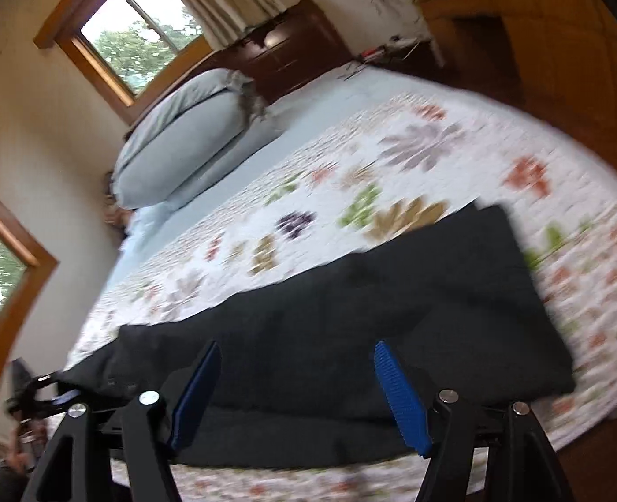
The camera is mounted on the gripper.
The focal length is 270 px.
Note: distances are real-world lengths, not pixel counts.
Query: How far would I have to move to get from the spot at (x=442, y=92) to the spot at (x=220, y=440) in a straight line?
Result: From the spot at (x=442, y=92) to the spot at (x=220, y=440) it is 30.7 inches.
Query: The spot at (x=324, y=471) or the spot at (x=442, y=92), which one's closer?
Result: Between the spot at (x=442, y=92) and the spot at (x=324, y=471), the one closer to the camera is the spot at (x=324, y=471).
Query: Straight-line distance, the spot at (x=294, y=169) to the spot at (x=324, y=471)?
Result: The distance separating the spot at (x=294, y=169) and the spot at (x=324, y=471) is roughly 24.1 inches.
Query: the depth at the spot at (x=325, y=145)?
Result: The spot at (x=325, y=145) has a depth from the camera of 25.1 inches.
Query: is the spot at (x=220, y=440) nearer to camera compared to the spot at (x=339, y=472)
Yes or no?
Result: no
